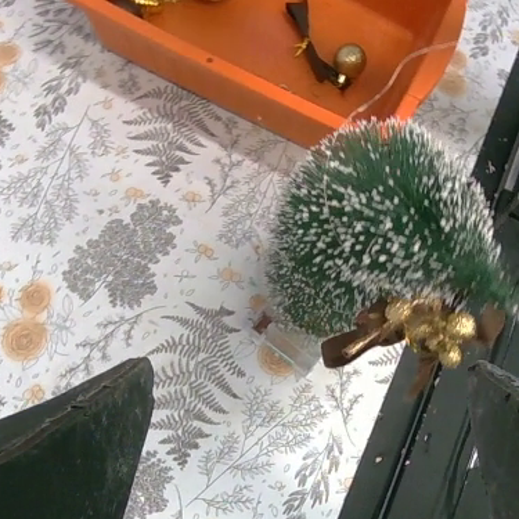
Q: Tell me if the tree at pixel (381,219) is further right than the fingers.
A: Yes
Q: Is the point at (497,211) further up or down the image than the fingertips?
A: Up
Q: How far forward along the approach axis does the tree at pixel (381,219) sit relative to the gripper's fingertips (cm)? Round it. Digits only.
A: 8
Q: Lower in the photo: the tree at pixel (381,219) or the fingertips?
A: The fingertips
